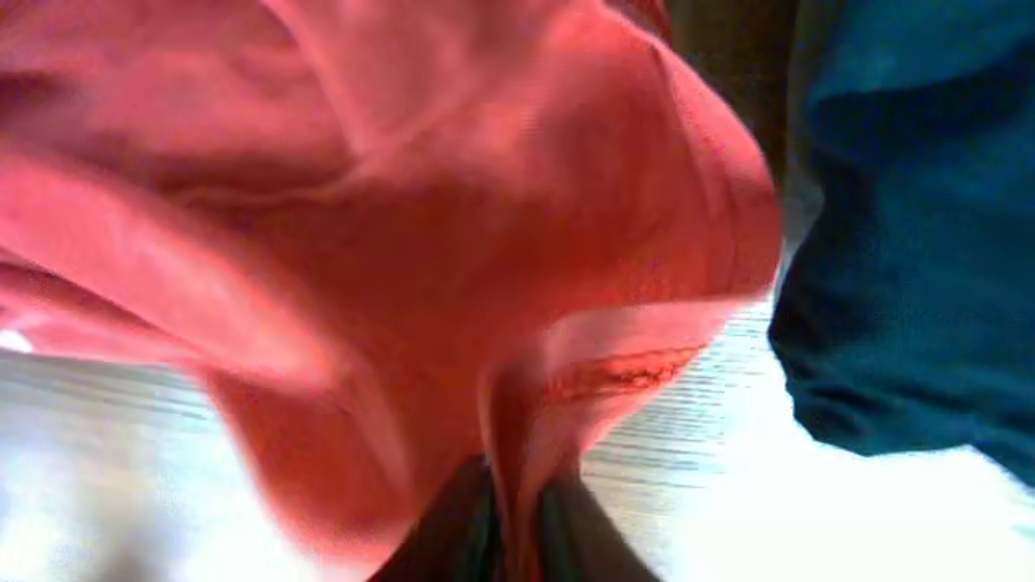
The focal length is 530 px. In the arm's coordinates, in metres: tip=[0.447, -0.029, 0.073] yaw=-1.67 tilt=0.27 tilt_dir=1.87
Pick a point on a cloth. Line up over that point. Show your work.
Cloth: at (405, 210)
Going straight down, the gripper lands at: (577, 276)
Error right in the image ~ -0.057 m
Error up in the image ~ 0.014 m
Image right, in the arm's axes = (cos(yaw), sin(yaw)) = (cos(-1.67), sin(-1.67)) = (-0.099, -0.995)
Image up, in the arm's axes = (-sin(yaw), cos(yaw)) = (0.995, -0.099)
Move = error right * image right + error up * image up = -0.057 * (-0.099, -0.995) + 0.014 * (0.995, -0.099) = (0.020, 0.055) m
Goal = tip + move = (0.447, -0.029) + (0.020, 0.055) = (0.467, 0.026) m
Length of the move = sqrt(0.020**2 + 0.055**2) = 0.059 m
Lined up before moving (within 0.02 m)? 0.059 >= 0.02, so no
